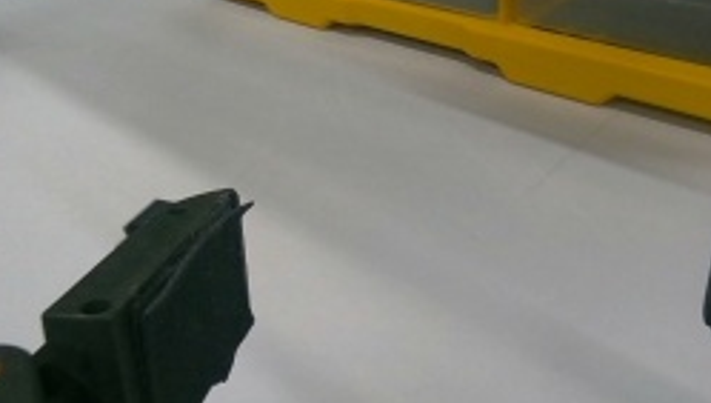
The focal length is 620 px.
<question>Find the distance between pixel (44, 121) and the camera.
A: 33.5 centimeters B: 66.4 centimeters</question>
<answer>A</answer>
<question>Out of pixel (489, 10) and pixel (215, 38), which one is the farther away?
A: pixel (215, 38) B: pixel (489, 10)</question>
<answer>A</answer>
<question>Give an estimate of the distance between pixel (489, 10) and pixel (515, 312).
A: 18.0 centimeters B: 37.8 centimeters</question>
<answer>A</answer>
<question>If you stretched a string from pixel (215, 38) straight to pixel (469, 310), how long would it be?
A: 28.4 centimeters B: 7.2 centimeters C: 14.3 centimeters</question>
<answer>A</answer>
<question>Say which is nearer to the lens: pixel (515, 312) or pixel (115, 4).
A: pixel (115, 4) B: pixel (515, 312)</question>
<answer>B</answer>
